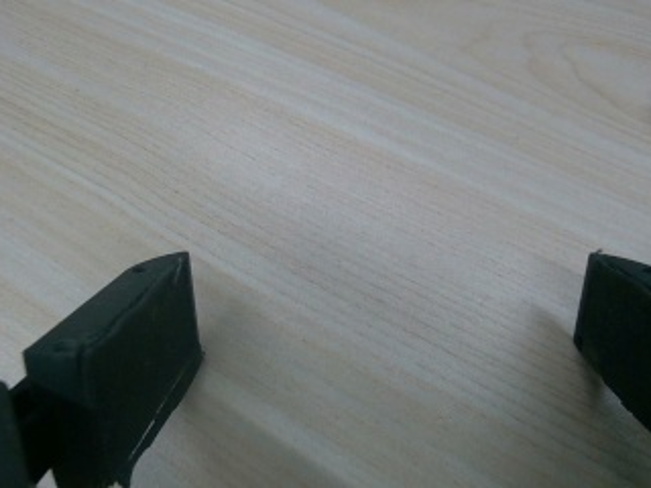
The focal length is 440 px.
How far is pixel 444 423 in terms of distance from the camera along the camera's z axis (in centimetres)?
9.3

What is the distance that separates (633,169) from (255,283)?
0.359 ft

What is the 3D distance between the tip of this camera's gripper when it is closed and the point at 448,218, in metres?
0.023

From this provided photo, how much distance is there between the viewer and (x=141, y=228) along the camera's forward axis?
118 mm

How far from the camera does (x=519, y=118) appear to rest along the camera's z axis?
0.130m

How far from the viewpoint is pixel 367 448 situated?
3.60 inches

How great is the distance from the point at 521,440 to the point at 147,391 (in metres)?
0.074

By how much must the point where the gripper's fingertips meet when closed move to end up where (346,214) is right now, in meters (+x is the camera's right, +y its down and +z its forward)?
(-0.009, -0.014, 0.006)

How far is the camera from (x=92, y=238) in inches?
4.64

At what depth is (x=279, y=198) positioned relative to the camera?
0.121 meters

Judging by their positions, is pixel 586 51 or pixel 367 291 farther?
pixel 586 51

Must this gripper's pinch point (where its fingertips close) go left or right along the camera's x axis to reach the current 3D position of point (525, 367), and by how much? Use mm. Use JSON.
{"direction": "right", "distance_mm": 31}

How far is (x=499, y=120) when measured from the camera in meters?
0.130

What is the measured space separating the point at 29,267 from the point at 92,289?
19 millimetres

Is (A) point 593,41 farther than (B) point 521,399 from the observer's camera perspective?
Yes

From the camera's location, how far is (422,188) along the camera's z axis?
12.0 cm

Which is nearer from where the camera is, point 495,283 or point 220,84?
point 495,283

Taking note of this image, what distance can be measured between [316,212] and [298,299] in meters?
0.025

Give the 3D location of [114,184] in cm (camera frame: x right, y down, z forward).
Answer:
(-5.8, -1.7, 12.6)

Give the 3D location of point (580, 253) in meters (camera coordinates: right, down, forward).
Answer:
(0.065, 0.002, 0.109)

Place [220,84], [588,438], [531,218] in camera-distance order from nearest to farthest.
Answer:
[588,438] → [531,218] → [220,84]

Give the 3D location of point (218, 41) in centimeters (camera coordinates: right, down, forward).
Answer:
(-3.6, -6.9, 15.2)

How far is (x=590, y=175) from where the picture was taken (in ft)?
0.394

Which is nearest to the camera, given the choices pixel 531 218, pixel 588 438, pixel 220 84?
pixel 588 438

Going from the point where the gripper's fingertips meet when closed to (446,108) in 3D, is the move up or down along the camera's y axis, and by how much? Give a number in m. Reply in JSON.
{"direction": "up", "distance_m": 0.048}

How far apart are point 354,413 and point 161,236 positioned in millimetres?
66

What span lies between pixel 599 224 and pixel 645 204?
0.62 inches
